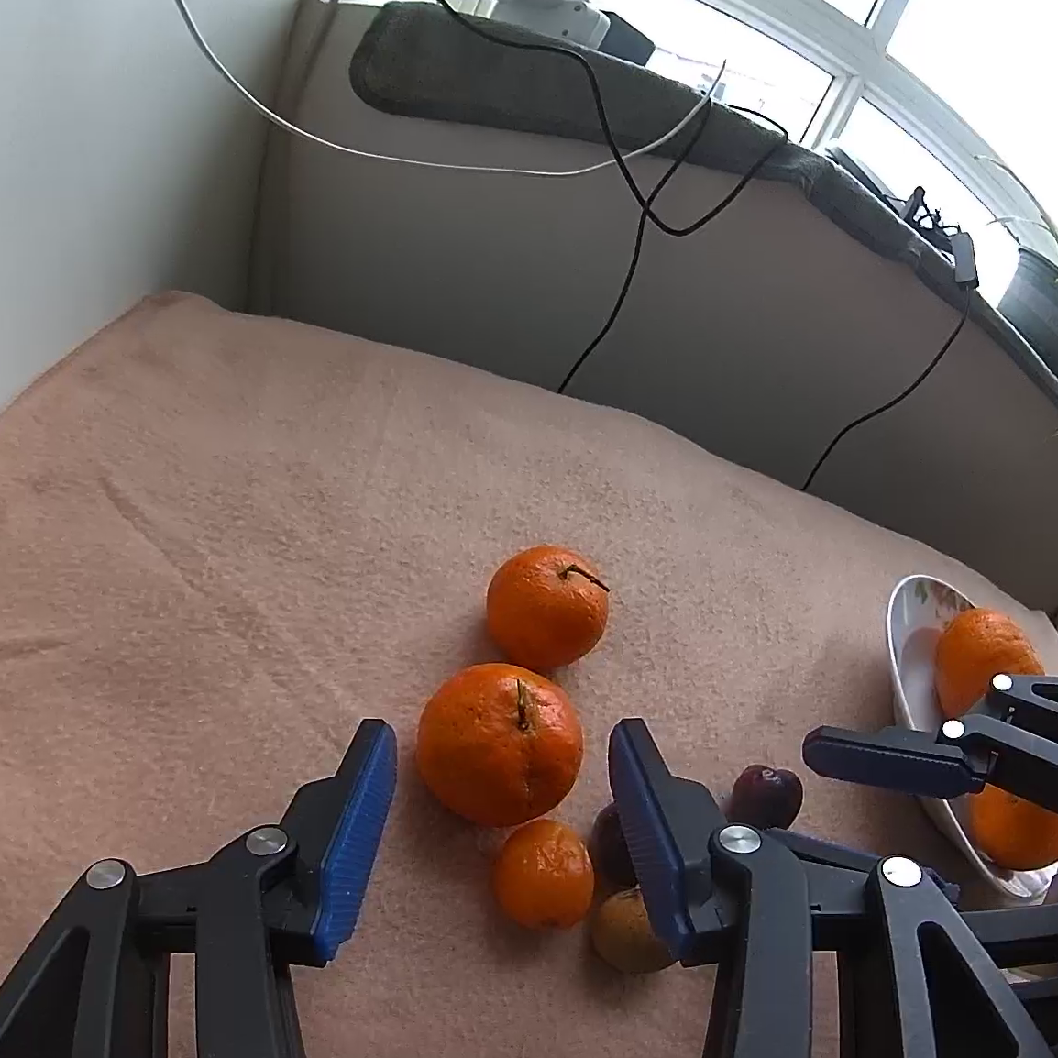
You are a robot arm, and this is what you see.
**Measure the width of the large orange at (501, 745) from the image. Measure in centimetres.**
Roughly 4.0 centimetres

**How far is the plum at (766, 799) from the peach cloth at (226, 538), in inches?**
Roughly 7.4 inches

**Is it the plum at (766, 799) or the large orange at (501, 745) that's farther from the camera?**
The plum

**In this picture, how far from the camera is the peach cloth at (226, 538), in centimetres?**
Roughly 16.5 centimetres

